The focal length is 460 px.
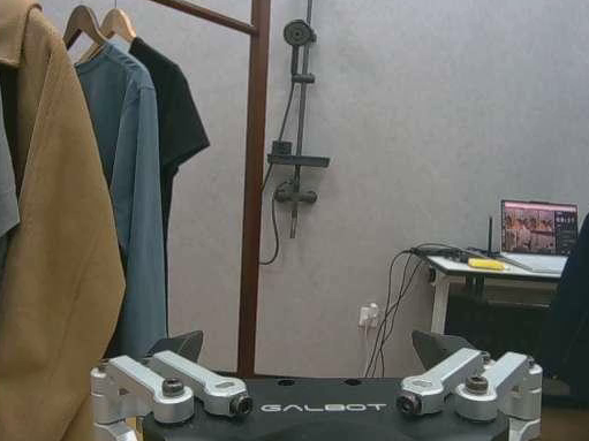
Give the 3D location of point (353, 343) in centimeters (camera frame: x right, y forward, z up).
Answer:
(28.8, 221.7, -60.7)

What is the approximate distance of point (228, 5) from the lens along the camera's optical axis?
207.7cm

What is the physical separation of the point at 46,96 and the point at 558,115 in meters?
2.180

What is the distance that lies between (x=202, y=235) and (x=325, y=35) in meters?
1.090

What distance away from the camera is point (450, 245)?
217.2cm

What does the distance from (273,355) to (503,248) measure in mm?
1166

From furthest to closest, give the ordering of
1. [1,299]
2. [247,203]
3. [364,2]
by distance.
[364,2] > [247,203] > [1,299]

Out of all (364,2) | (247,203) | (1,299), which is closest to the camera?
(1,299)

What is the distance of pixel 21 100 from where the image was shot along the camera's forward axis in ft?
2.189

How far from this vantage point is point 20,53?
2.217 ft

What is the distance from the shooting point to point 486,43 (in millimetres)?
2092

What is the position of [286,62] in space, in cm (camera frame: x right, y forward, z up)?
(-3.8, 210.5, 72.3)

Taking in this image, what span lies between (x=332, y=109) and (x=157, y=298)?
1519mm

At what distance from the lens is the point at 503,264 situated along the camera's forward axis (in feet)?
5.833

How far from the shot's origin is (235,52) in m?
2.104

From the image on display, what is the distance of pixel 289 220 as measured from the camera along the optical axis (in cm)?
215.9

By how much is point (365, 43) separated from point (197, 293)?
141.3 centimetres

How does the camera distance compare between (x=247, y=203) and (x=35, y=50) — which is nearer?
(x=35, y=50)

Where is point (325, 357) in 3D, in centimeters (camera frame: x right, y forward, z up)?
(15.3, 222.4, -67.8)

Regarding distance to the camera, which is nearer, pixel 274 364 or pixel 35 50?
pixel 35 50

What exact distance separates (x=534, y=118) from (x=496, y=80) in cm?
25.0

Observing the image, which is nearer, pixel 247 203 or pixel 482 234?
pixel 247 203

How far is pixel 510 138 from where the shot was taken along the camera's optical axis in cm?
212.8
